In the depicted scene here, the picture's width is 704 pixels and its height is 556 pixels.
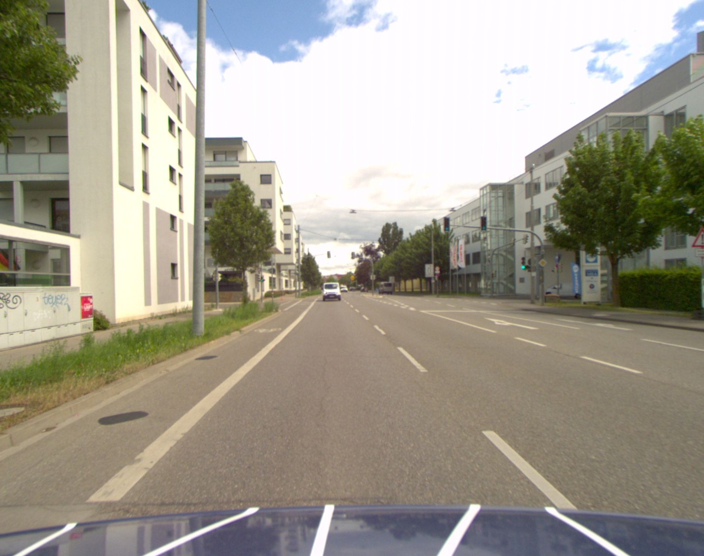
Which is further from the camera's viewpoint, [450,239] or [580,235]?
[450,239]

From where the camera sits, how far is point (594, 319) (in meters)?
18.6

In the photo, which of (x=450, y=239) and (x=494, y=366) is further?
(x=450, y=239)

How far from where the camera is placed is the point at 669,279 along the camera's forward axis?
24.4 metres

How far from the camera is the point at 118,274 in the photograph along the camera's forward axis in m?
17.8

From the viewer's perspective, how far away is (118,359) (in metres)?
9.39

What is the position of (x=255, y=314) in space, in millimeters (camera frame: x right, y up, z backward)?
(-4683, -1754, -20363)

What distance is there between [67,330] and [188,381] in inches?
330

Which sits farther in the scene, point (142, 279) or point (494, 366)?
point (142, 279)

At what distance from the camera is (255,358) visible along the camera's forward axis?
1017cm

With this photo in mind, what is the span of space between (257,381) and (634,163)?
2234cm

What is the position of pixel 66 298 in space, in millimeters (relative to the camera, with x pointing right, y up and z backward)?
(-9196, -679, -13355)

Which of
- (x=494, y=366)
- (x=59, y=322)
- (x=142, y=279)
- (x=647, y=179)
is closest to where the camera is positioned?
(x=494, y=366)

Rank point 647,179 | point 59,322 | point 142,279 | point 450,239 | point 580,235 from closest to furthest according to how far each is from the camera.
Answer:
point 59,322 → point 142,279 → point 647,179 → point 580,235 → point 450,239

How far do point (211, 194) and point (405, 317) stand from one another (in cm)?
3592

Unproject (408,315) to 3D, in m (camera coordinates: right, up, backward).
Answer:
(2.60, -1.79, -20.24)

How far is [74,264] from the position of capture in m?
17.0

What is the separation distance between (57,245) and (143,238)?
4798 millimetres

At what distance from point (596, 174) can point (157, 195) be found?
75.8 ft

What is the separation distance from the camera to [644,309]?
22.7 metres

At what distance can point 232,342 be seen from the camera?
1340 cm

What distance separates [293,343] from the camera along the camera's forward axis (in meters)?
12.7

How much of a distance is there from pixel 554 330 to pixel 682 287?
14673mm
